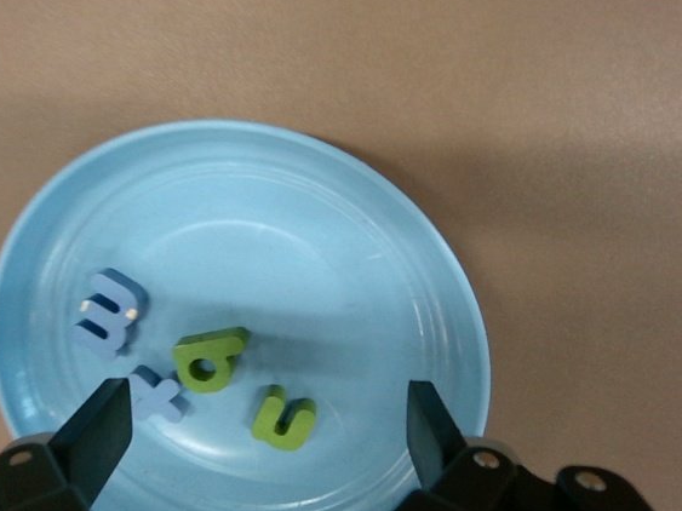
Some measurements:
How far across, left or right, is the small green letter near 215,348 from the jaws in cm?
2.4cm to the left

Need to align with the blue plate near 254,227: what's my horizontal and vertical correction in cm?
0.7cm to the left; 6.1cm up

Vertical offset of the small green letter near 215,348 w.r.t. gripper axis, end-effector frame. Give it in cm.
1.0cm up

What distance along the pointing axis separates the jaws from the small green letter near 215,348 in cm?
3.1cm

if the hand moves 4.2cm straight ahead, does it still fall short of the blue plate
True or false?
false

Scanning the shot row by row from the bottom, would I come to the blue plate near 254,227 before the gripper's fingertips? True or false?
false

